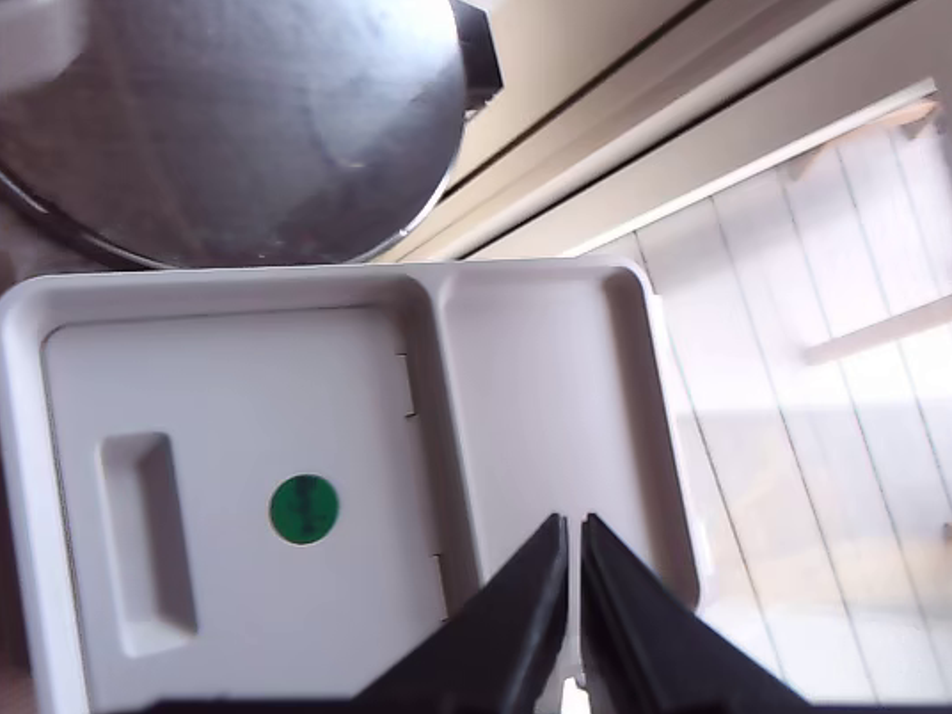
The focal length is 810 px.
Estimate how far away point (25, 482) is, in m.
0.336
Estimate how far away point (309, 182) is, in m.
0.470
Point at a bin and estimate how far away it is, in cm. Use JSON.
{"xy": [533, 402], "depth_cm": 51.3}
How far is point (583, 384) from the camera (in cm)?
53.7
